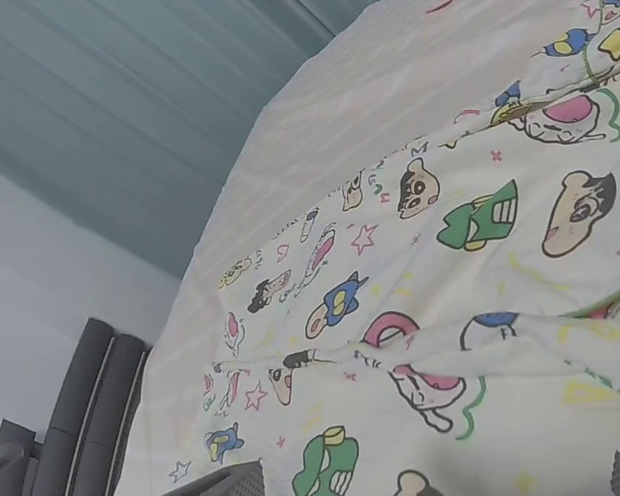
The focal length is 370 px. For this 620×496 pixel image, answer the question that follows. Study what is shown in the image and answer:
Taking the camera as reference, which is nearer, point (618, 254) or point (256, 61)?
point (618, 254)

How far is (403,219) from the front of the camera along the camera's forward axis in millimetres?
247

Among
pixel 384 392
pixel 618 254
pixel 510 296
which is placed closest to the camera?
pixel 618 254

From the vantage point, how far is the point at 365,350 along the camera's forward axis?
19.2 cm

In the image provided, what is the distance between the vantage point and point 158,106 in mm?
1626

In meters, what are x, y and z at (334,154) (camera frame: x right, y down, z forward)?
(0.027, -0.113, 0.453)

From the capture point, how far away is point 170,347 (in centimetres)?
62.1

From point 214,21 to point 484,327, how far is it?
1.572 m

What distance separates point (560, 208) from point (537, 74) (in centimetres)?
10.8

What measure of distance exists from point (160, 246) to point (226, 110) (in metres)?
0.981

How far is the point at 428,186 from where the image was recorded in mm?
246

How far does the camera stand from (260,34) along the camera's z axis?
53.70 inches

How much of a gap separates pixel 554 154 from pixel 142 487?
0.575m

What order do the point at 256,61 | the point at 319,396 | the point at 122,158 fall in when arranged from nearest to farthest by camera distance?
1. the point at 319,396
2. the point at 256,61
3. the point at 122,158

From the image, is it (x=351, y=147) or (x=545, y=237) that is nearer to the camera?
(x=545, y=237)

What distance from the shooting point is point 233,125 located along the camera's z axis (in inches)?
65.22

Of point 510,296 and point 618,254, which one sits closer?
point 618,254

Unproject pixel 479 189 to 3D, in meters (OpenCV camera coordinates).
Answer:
(0.097, -0.036, 0.199)

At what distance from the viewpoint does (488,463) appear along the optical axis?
108 millimetres

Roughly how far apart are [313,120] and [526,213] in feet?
1.698

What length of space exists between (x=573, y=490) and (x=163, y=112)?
6.108 ft

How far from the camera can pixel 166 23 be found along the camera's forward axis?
1367mm

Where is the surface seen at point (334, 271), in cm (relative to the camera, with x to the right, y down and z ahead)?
(1.8, 1.8, 28.8)
